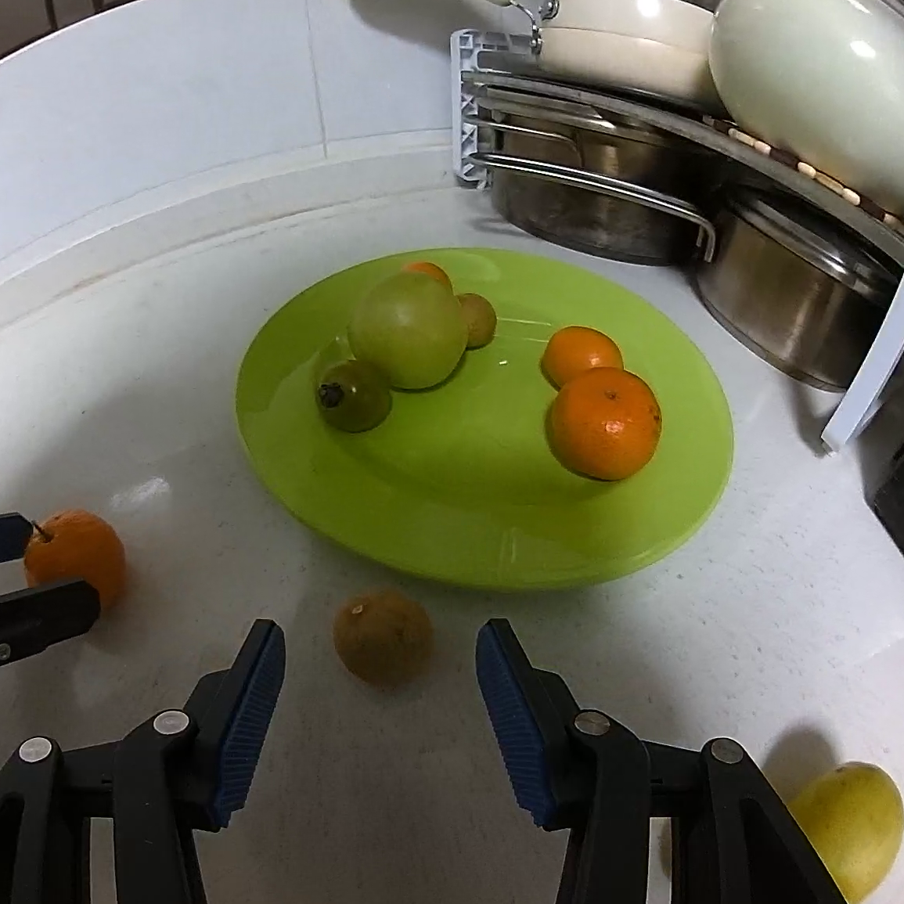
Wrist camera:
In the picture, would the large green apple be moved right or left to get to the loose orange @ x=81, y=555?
left

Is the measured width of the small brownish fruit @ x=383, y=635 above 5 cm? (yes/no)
no

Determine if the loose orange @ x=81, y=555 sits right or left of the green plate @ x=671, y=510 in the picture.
left

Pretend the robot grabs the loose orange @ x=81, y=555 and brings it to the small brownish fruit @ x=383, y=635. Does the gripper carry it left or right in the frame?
right

